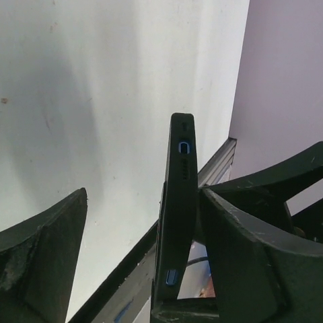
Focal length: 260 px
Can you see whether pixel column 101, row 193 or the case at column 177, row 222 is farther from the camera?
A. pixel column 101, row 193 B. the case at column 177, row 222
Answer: A.
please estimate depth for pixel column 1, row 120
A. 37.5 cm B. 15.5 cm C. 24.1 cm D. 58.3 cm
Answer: B.
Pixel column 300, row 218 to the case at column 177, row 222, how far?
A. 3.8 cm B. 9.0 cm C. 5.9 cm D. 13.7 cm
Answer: D.
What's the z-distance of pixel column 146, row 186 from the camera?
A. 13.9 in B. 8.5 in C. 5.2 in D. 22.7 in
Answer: A.
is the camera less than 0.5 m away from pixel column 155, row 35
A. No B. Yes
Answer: B.
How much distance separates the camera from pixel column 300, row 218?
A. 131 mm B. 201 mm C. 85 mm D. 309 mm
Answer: B.
